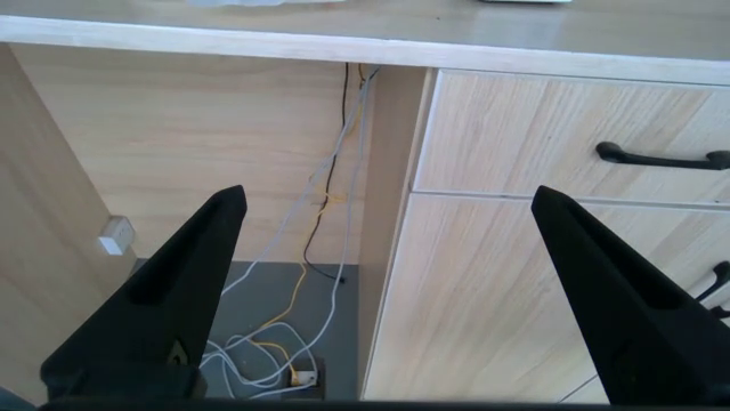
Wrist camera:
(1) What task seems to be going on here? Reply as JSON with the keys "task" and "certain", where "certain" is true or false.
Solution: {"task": "possibly approaching a desk with drawers, with the gripper open and holding nothing", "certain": false}
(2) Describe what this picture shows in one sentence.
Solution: An open black gripper is in front of a pale wood-grain desk, with black-handled drawers on the right and loose white, yellow and black cables hanging down to the grey floor on the left.
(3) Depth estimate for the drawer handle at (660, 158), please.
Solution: 0.355 m.
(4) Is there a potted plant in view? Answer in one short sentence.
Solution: No, there is no potted plant in view.
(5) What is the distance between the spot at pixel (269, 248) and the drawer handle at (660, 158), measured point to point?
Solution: 1.039 m.
